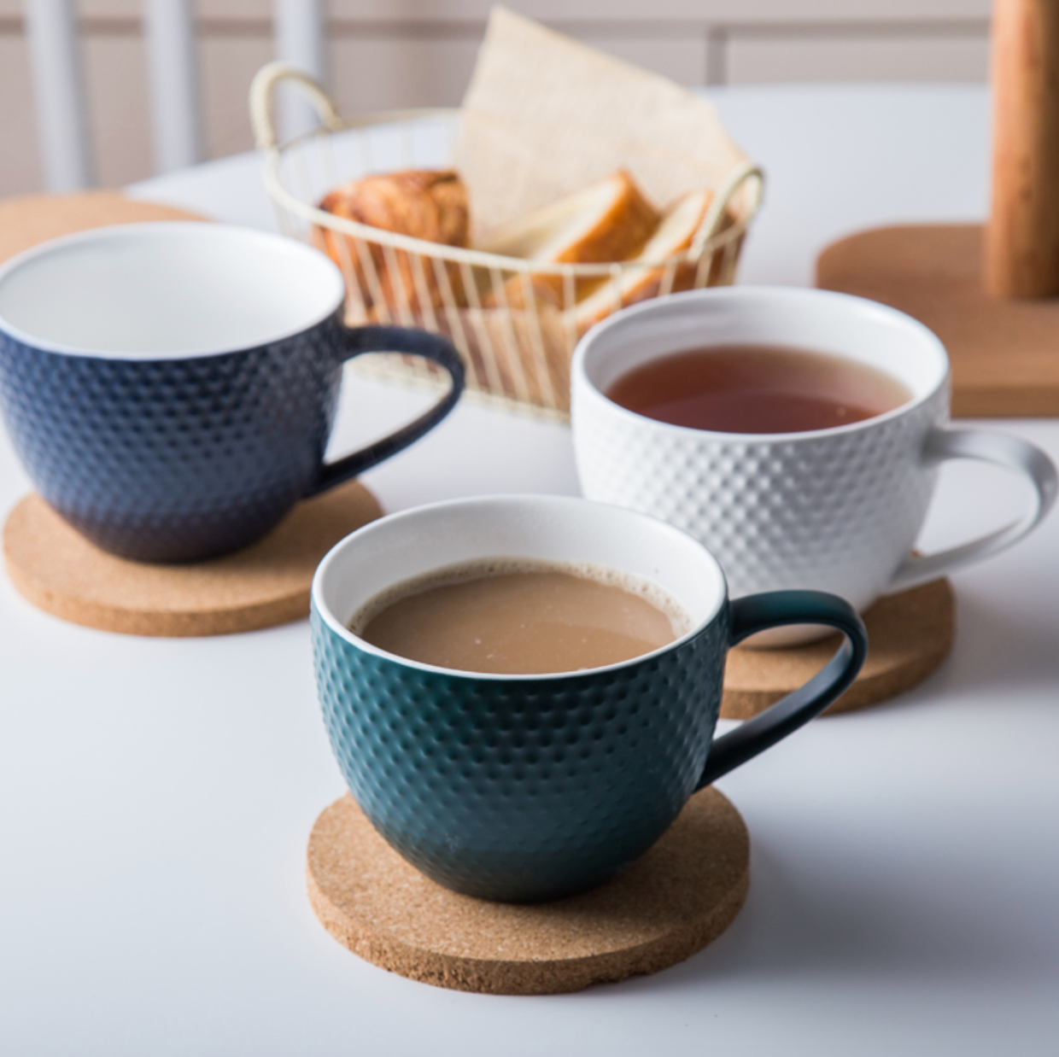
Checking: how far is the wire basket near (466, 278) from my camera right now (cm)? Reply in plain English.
I'd say 75.9 cm.

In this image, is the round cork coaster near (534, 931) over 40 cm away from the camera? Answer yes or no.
Yes.

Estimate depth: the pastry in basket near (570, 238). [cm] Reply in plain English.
Roughly 77.7 cm.

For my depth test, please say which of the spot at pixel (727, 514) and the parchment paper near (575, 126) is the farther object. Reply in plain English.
Looks like the parchment paper near (575, 126).

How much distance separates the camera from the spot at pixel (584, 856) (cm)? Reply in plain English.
That's 52.7 cm.

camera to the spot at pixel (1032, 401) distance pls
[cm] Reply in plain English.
Maybe 75.4 cm.

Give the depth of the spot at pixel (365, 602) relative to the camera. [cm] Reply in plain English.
About 54.9 cm.

